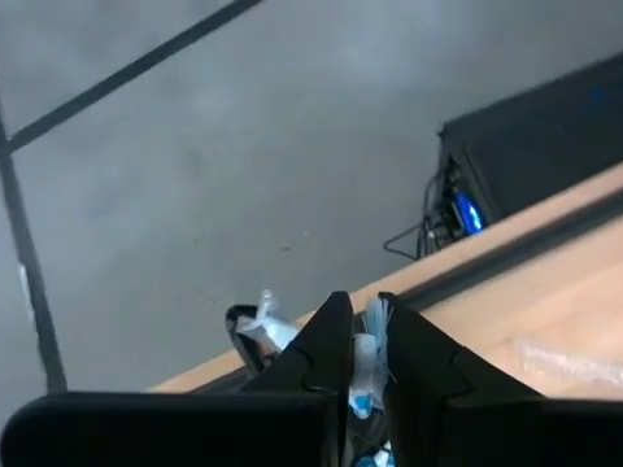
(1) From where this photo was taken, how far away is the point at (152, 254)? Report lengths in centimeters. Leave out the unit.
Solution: 138.8
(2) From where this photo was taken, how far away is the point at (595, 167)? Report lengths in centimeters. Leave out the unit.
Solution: 65.7
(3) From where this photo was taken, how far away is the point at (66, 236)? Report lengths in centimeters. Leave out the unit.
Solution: 148.5
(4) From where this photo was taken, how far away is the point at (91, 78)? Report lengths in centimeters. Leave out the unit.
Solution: 162.1
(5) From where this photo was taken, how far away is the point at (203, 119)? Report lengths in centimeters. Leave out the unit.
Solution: 146.2
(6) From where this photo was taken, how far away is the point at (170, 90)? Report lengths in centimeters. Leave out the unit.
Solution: 152.1
